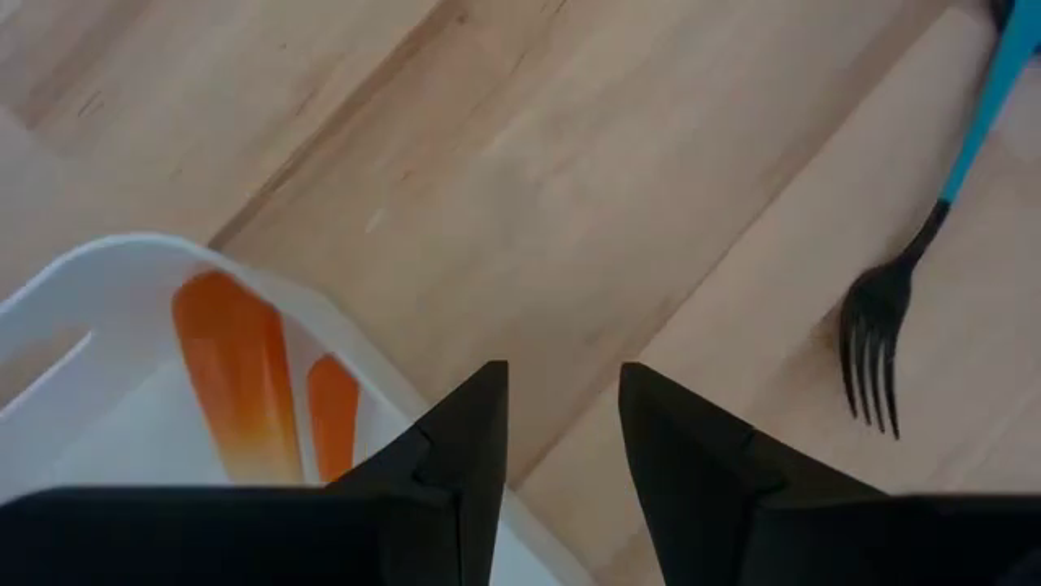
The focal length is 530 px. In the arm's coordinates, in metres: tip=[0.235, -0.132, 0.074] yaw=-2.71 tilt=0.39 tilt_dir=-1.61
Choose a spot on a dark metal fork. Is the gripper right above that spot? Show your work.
Dark metal fork: pixel (875, 301)
Spot straight below the gripper: (511, 349)
Error right in the picture ≈ 0.144 m
Error up in the picture ≈ 0.016 m
Picture right, in the arm's axes = (cos(yaw), sin(yaw)) = (cos(-2.71), sin(-2.71)) = (-0.908, -0.418)
Picture up, in the arm's axes = (-sin(yaw), cos(yaw)) = (0.418, -0.908)
Move = error right · picture right + error up · picture up = 0.144 · (-0.908, -0.418) + 0.016 · (0.418, -0.908) = (-0.124, -0.075) m
Target = tip + move = (0.235, -0.132) + (-0.124, -0.075) = (0.111, -0.207) m
Length of the move = √((-0.124)² + (-0.075)²) = 0.145 m
Lined up (within 0.02 m)? 0.145 ≥ 0.02, so no
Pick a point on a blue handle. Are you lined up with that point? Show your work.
Blue handle: pixel (1010, 65)
Spot straight below the gripper: (511, 349)
Error right in the picture ≈ 0.200 m
Error up in the picture ≈ 0.110 m
Picture right, in the arm's axes = (cos(yaw), sin(yaw)) = (cos(-2.71), sin(-2.71)) = (-0.908, -0.418)
Picture up, in the arm's axes = (-sin(yaw), cos(yaw)) = (0.418, -0.908)
Move = error right · picture right + error up · picture up = 0.200 · (-0.908, -0.418) + 0.110 · (0.418, -0.908) = (-0.136, -0.183) m
Target = tip + move = (0.235, -0.132) + (-0.136, -0.183) = (0.099, -0.315) m
Length of the move = √((-0.136)² + (-0.183)²) = 0.228 m
Lined up (within 0.02 m)? 0.228 ≥ 0.02, so no
